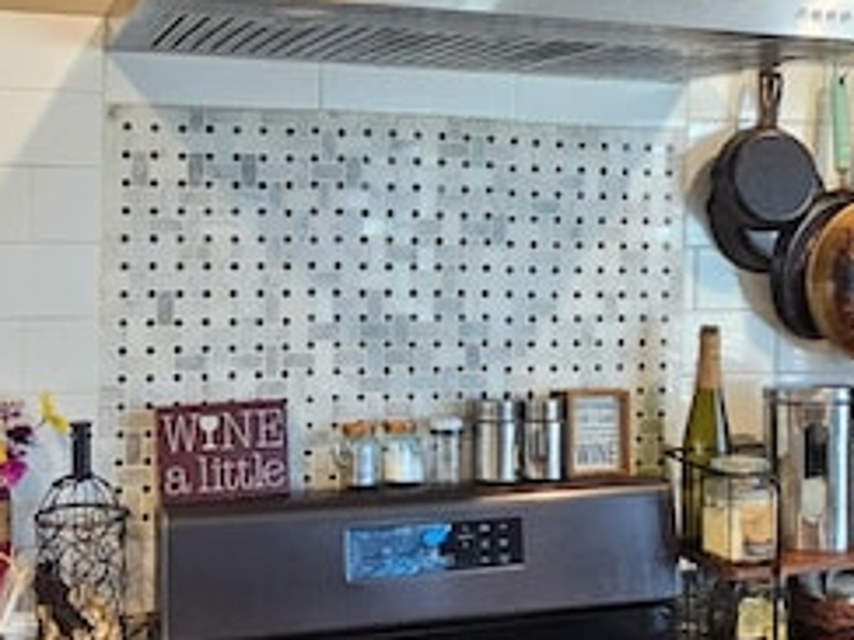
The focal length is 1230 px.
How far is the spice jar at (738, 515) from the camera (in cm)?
178.7
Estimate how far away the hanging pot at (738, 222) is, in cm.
191.8
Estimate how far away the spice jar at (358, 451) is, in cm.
174.3
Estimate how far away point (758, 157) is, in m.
1.91
